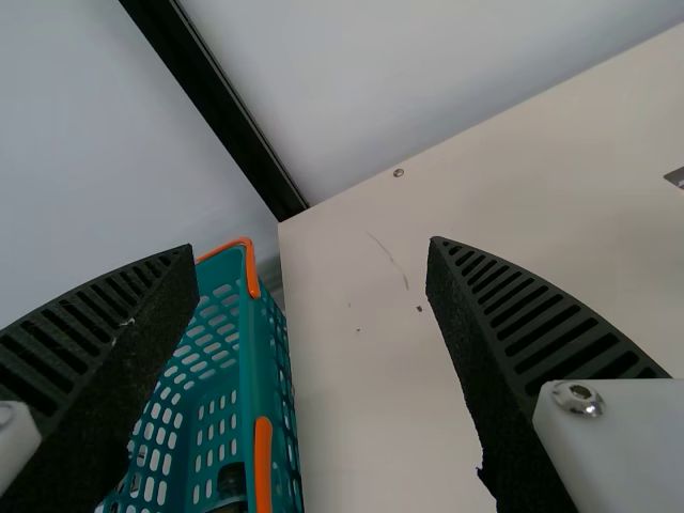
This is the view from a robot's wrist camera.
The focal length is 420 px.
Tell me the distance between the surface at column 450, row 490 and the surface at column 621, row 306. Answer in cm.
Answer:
The straight-line distance between the surface at column 450, row 490 and the surface at column 621, row 306 is 17.8 cm.
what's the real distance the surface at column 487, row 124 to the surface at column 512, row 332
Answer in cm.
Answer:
As the crow flies, the surface at column 487, row 124 to the surface at column 512, row 332 is 47.0 cm.
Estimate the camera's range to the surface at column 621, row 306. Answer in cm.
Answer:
The estimated depth of the surface at column 621, row 306 from the camera is 29.9 cm.
